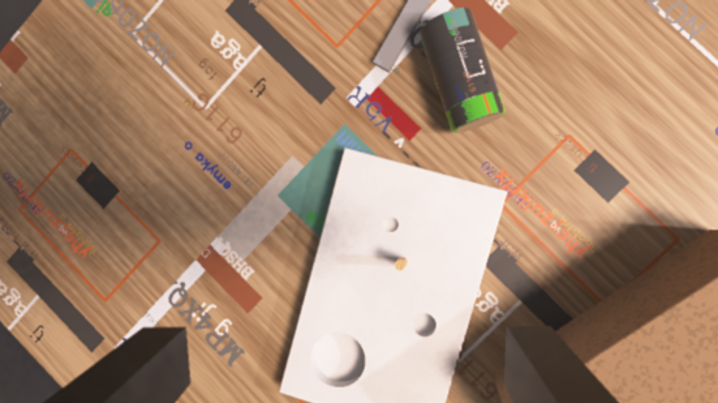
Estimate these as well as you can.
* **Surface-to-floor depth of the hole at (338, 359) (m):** 0.009
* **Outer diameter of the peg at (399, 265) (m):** 0.005
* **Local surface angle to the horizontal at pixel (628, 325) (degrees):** 89
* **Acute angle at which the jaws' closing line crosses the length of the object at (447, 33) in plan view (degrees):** 72
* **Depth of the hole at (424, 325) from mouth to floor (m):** 0.008
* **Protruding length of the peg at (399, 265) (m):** 0.018
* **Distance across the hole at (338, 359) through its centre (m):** 0.028
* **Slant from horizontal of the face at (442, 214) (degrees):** 0
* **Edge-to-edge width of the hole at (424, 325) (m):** 0.012
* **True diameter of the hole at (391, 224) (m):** 0.008
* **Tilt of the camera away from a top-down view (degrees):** 9
